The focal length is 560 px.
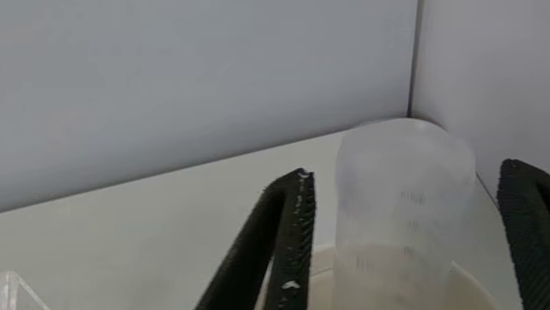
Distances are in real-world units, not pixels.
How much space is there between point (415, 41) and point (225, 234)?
15.0 cm

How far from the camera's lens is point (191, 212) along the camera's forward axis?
290 millimetres

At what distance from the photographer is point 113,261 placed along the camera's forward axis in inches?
10.80

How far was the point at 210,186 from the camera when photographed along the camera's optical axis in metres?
0.30

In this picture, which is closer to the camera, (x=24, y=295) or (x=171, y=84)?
(x=24, y=295)

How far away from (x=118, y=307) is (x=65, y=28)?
0.405 feet

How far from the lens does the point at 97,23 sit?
0.26 meters

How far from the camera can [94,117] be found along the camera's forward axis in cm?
29.3

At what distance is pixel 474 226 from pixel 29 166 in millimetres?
227

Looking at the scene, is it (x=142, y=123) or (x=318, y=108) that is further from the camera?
(x=318, y=108)

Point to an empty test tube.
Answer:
(395, 275)

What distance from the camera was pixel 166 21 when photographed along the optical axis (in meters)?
0.27

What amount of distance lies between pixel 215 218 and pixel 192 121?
0.187ft

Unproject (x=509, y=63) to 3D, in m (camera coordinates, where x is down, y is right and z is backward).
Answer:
(-0.038, 0.097, -0.222)

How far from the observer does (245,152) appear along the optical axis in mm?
331

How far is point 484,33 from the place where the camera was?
0.24 meters

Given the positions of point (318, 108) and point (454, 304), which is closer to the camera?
point (454, 304)

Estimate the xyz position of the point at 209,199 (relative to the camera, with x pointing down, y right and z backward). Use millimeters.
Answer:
(24, -33, -295)
